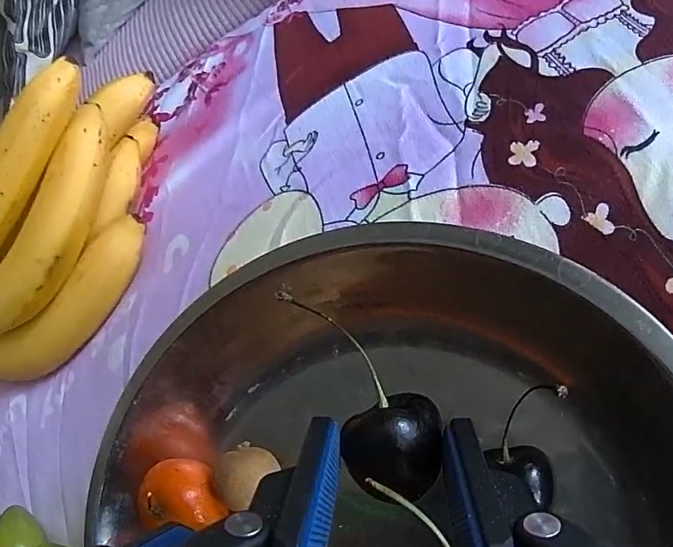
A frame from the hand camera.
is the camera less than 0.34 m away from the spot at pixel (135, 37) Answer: No.
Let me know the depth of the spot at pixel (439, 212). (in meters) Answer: 0.178
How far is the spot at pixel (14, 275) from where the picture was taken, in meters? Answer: 0.234
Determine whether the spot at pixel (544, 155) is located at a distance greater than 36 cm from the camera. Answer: No.
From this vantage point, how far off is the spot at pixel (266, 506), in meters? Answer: 0.087
